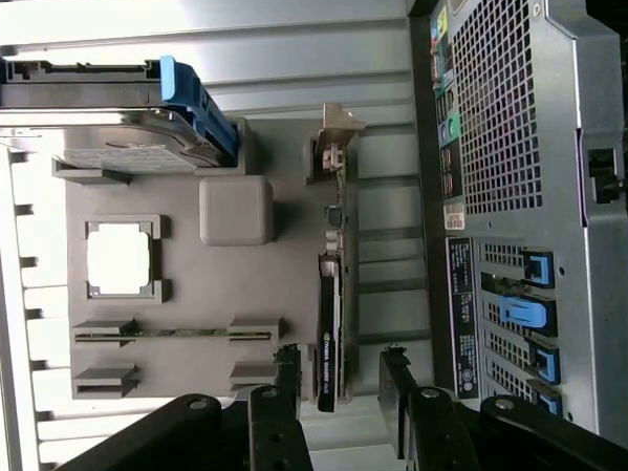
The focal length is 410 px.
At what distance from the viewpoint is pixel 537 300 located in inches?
6.93

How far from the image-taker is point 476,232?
0.797ft

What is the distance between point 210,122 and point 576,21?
162 millimetres

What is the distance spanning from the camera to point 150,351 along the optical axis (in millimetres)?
308

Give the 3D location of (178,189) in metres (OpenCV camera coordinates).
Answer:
(-0.101, -0.034, 0.309)

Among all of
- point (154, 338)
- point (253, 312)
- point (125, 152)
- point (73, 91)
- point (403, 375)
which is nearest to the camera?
point (403, 375)

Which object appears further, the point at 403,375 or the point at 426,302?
the point at 426,302

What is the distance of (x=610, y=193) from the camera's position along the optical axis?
0.146 metres

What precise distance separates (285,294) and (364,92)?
16.3 centimetres

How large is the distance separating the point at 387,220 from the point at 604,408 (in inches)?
7.48

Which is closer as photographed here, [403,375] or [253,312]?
[403,375]

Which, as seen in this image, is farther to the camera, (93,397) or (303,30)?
(303,30)

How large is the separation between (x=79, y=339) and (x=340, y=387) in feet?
0.603

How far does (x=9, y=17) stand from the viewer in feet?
1.033

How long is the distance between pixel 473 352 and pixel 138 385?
0.250 metres

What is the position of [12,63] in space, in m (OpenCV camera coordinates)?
(-0.116, -0.066, 0.159)

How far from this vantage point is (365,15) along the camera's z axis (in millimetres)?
312

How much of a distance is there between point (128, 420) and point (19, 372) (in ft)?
0.300

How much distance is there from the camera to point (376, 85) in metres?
0.313

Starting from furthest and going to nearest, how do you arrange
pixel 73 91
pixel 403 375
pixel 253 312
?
1. pixel 253 312
2. pixel 73 91
3. pixel 403 375

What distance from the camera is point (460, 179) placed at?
263mm

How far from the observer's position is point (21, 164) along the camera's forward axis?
314mm

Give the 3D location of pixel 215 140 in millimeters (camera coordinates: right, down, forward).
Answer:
(-53, -51, 224)
